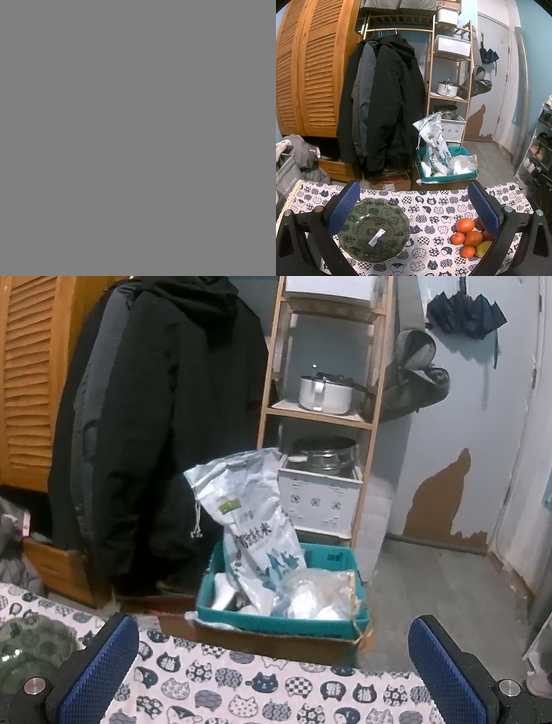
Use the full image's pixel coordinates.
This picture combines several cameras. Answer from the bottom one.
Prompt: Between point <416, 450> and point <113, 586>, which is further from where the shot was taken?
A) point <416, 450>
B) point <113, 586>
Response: A) point <416, 450>

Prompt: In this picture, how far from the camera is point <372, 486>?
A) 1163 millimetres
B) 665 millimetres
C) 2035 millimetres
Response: A) 1163 millimetres

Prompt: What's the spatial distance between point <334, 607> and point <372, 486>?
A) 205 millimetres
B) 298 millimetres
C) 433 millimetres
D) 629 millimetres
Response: D) 629 millimetres

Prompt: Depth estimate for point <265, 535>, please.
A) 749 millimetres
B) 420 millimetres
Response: A) 749 millimetres

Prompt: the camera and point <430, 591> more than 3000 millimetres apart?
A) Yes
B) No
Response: B) No

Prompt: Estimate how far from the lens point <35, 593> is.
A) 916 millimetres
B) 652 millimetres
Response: A) 916 millimetres

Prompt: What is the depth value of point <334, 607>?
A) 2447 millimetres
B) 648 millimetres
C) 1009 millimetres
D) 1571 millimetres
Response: B) 648 millimetres

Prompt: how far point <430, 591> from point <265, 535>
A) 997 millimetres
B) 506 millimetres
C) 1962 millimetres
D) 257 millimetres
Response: A) 997 millimetres

